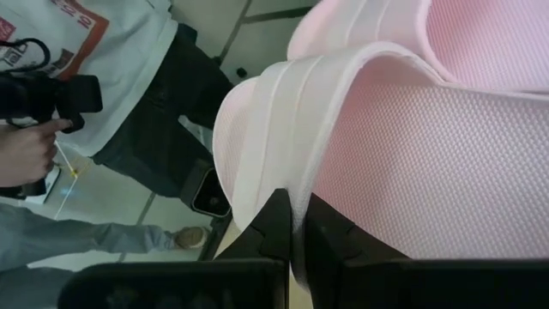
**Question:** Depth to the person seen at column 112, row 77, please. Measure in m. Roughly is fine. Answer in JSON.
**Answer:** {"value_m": 0.59}

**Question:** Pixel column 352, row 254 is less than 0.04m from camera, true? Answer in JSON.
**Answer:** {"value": false}

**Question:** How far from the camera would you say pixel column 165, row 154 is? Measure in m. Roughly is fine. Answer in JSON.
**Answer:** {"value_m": 0.67}

